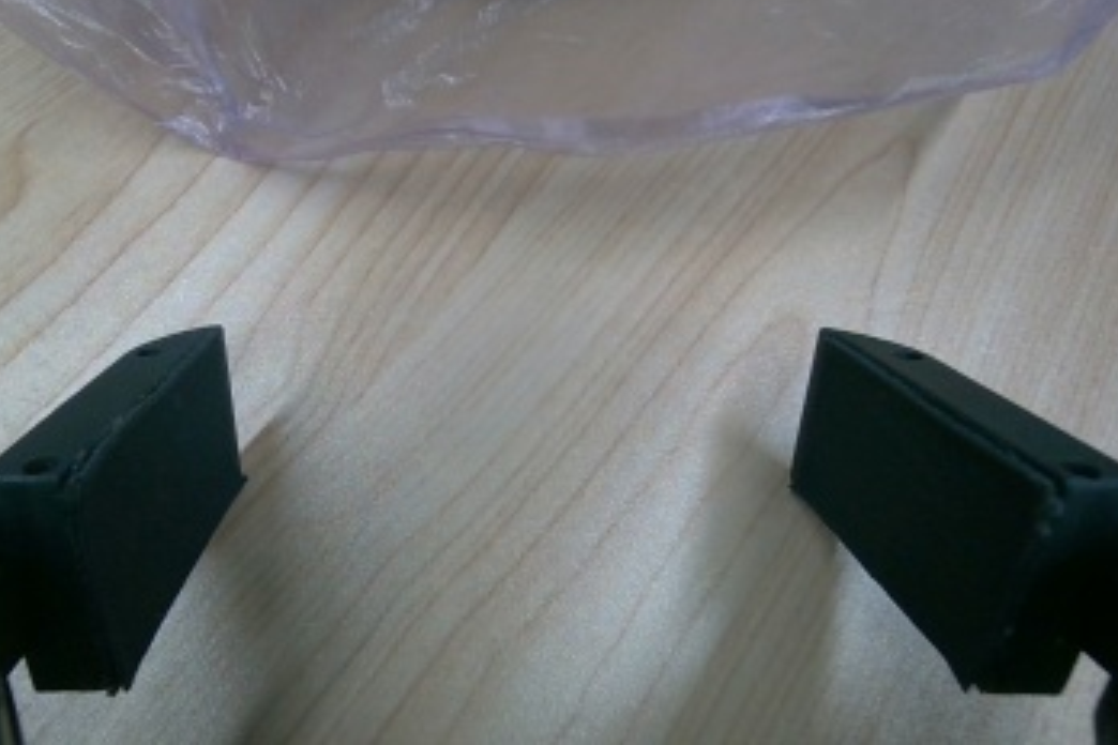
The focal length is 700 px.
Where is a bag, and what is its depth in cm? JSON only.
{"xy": [538, 72], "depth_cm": 13.7}
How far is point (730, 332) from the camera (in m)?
0.111
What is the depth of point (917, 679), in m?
0.089
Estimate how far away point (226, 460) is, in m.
0.093
